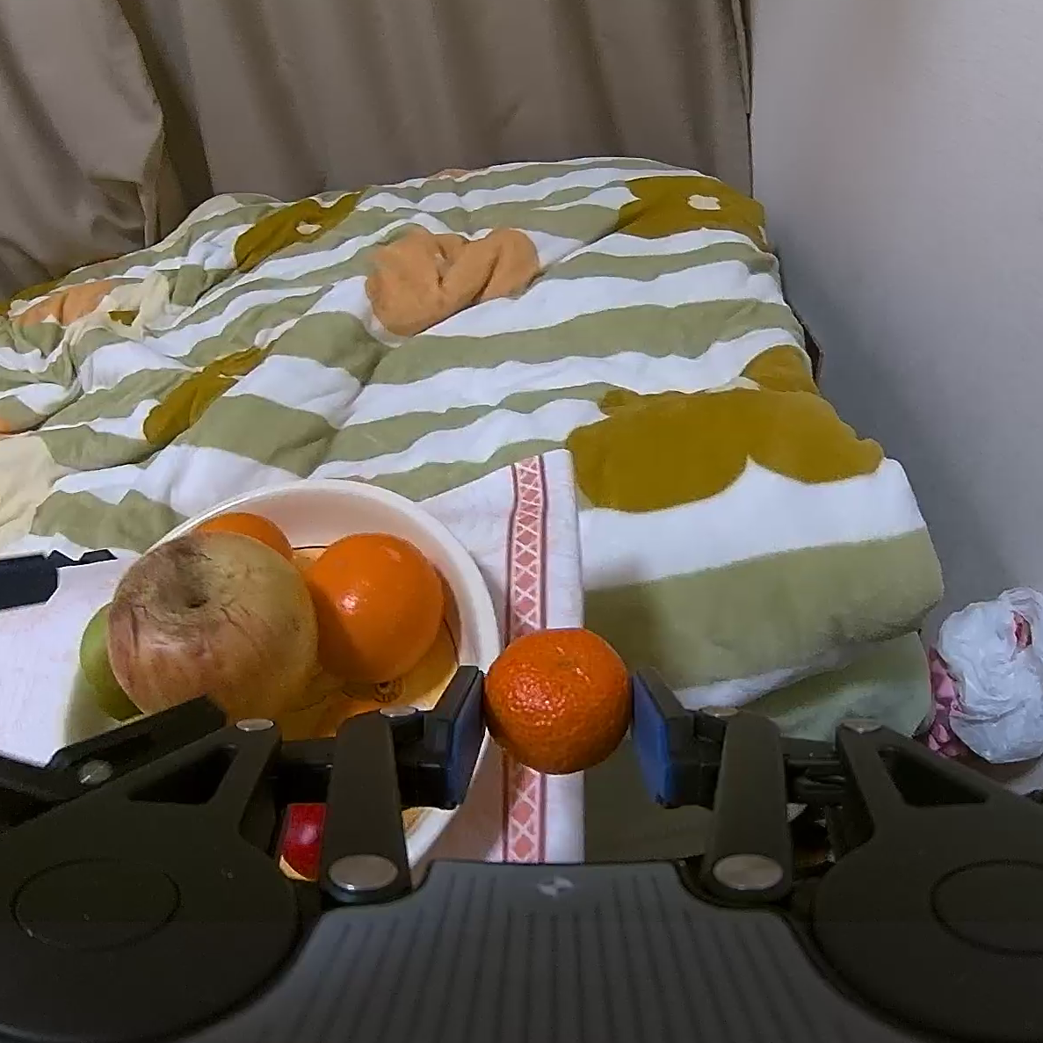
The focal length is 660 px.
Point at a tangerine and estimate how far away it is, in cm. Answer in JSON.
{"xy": [561, 686], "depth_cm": 12.9}
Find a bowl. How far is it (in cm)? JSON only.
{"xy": [316, 512], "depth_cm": 28.6}
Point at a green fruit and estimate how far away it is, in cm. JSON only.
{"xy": [97, 670], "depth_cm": 21.8}
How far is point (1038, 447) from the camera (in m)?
0.473
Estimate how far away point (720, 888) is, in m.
0.055
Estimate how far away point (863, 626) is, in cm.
38.3
